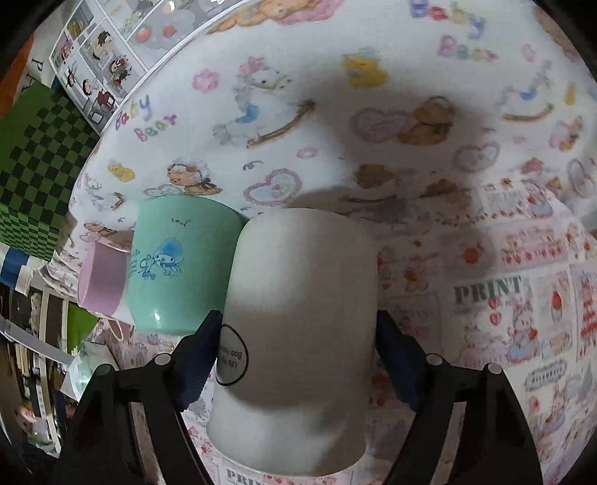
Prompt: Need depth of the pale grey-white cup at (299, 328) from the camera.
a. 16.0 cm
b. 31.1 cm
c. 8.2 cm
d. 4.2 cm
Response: c

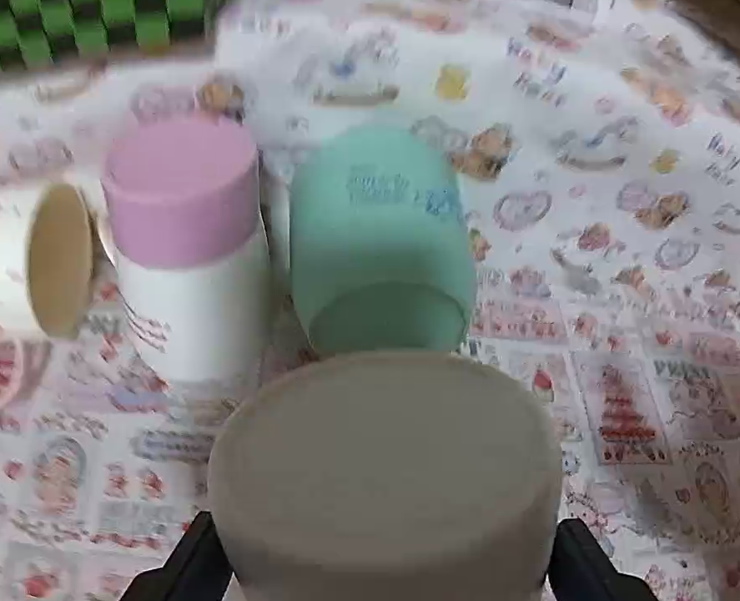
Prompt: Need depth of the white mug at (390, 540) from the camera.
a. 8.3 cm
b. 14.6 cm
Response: a

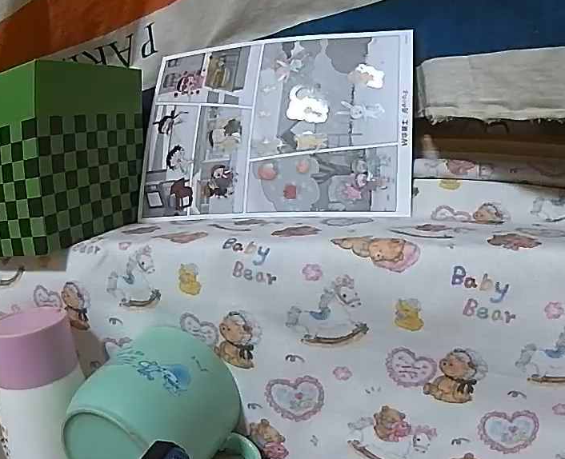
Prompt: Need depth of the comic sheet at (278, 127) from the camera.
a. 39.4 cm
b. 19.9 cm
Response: a

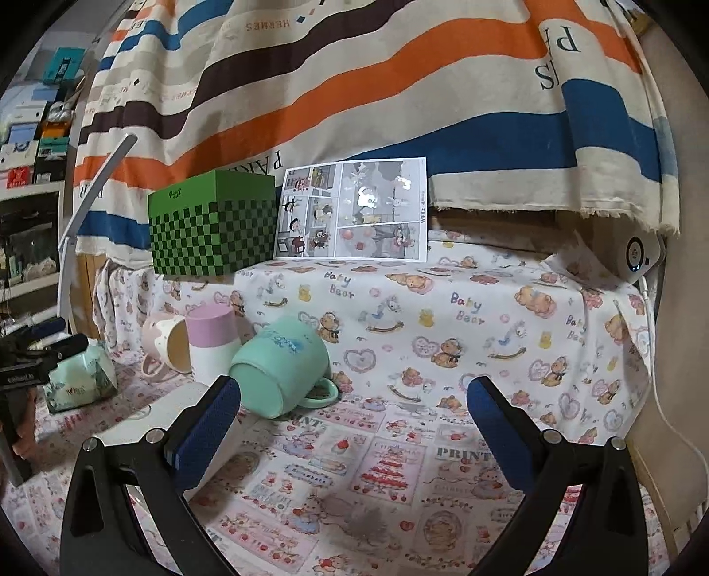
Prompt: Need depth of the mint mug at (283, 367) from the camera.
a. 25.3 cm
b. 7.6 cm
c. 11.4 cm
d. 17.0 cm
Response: a

